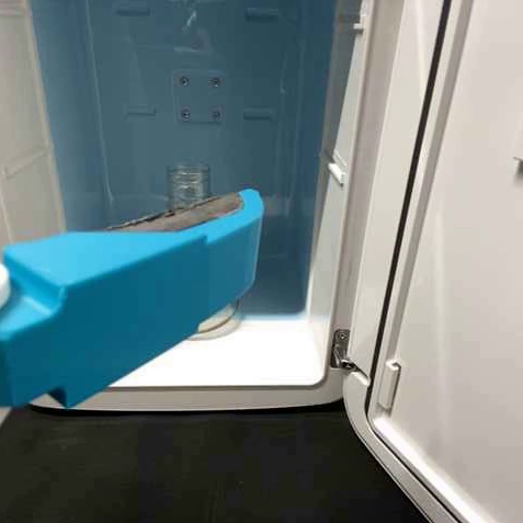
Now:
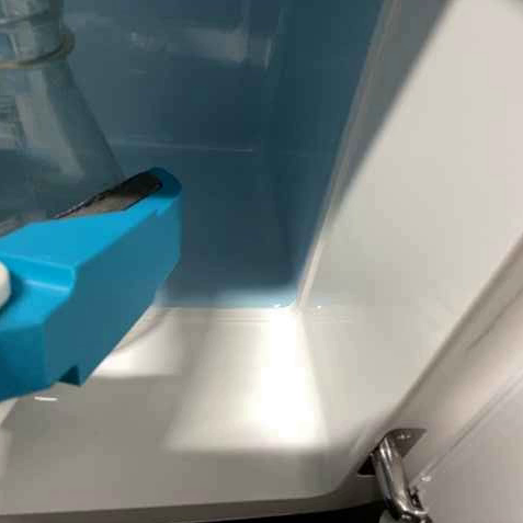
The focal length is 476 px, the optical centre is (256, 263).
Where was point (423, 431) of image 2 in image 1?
[348, 330]
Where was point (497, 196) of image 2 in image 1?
[340, 229]
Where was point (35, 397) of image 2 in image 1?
[187, 351]
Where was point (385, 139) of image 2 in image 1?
[324, 226]
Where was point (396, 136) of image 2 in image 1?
[326, 223]
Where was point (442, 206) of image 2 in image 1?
[334, 239]
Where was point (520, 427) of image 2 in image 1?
[364, 303]
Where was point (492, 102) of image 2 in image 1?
[337, 207]
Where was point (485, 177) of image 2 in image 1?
[338, 226]
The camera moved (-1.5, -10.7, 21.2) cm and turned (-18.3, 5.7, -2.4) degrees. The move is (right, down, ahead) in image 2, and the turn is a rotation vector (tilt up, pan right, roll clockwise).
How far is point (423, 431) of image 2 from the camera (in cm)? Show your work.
Match in image 1: (348, 330)
Lens distortion: small
With the camera's turn undone = (348, 330) rotated by (18.3, -5.7, 2.4) degrees = (300, 179)
Parallax in y = 179 - 431 = -252 px
Pixels from centre = 179 - 263 = -84 px
Depth = (focal length * move down - pixels from centre * move ahead) / parallax = (476 * (-10.7) - (-84) * 21.2) / (-252) = (-5093.2 - (-1780.8)) / (-252) = -3312.4 / (-252) = 13.1 cm
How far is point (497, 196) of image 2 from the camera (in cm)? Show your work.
Match in image 1: (340, 229)
Lens distortion: small
With the camera's turn undone = (340, 229) rotated by (18.3, -5.7, 2.4) degrees = (301, 71)
Parallax in x = 301 - 497 = -196 px
Pixels from centre = 301 - 256 = 45 px
Depth = (focal length * move right - pixels from centre * move ahead) / parallax = (476 * (-1.5) - 45 * 21.2) / (-196) = (-714 - 954) / (-196) = -1668 / (-196) = 8.5 cm
